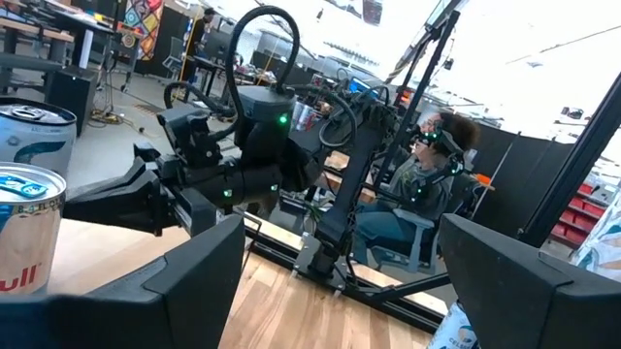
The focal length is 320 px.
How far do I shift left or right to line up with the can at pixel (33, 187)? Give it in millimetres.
Approximately 181 mm left.
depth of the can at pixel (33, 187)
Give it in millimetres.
190 mm, roughly.
